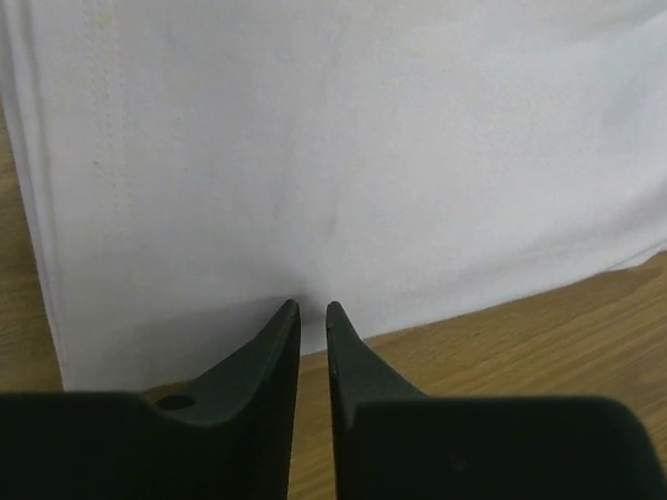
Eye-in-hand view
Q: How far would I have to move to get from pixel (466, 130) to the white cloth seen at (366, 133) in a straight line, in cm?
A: 3.6 cm or so.
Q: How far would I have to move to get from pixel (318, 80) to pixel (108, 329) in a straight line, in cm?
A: 8.9 cm or so.
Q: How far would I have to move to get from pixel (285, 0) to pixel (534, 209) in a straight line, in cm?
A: 11.4 cm or so.
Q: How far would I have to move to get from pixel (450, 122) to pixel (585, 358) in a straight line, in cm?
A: 14.8 cm or so.
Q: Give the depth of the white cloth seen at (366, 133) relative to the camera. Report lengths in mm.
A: 143 mm, roughly.
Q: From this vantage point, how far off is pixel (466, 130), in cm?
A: The depth is 15.7 cm.
